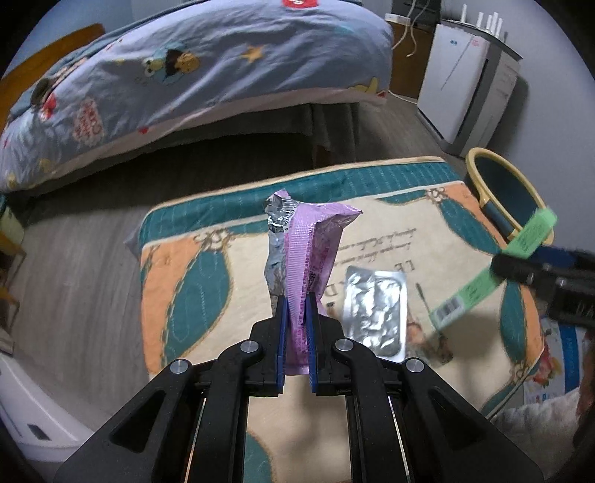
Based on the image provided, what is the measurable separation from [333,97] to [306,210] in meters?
0.360

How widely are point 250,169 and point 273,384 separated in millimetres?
674

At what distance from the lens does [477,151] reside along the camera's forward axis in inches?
13.48

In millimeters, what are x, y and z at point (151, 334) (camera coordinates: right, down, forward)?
(-155, 94, 192)

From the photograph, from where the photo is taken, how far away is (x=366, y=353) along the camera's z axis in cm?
6.8

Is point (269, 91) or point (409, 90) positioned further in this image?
point (409, 90)

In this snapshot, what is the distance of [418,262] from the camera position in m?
0.245

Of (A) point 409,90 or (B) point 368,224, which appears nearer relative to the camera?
(B) point 368,224

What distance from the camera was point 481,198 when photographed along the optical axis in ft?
0.930

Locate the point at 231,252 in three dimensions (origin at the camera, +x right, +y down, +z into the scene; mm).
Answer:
(-74, 8, 248)

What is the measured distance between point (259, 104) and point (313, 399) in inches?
19.29

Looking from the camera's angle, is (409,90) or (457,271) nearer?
(457,271)

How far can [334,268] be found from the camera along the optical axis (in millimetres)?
240

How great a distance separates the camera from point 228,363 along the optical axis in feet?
0.208

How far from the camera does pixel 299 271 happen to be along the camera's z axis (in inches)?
4.40

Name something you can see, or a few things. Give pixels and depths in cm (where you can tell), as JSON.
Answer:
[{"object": "rug", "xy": [186, 282], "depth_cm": 22.7}, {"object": "bed", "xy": [186, 74], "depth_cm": 35.1}, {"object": "white appliance", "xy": [464, 82]}, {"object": "upright purple wrapper", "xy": [308, 245], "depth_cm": 11.5}]

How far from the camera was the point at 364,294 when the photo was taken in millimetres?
222

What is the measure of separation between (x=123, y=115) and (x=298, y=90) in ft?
1.493
